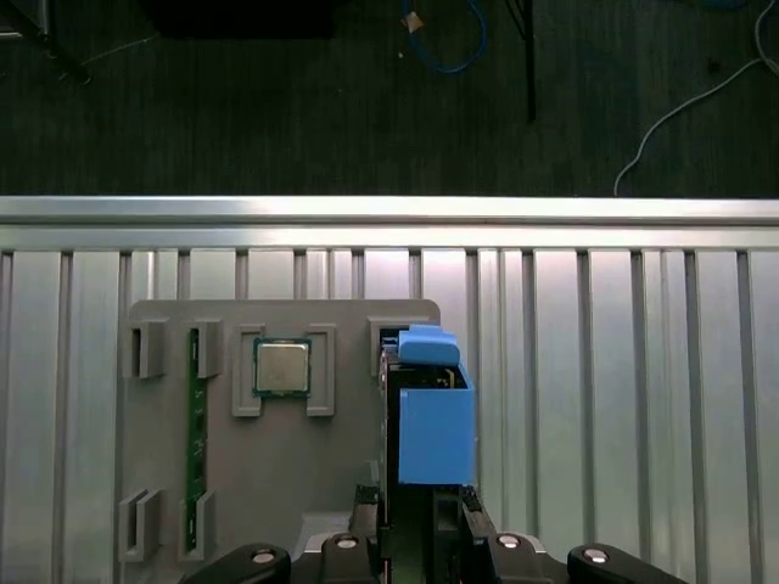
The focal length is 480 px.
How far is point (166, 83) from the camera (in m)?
1.145
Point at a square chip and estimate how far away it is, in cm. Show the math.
Position in the image: (282, 368)
Endpoints: (281, 340), (281, 396)
Apparent size = 396 - 340 = 56 px
Actual size ≈ 3.5 cm
Distance from the camera = focal length * actual size / apparent size = 480 * 3.5 / 56 = 30.0 cm
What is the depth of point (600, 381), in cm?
33.5
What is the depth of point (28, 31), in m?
0.962
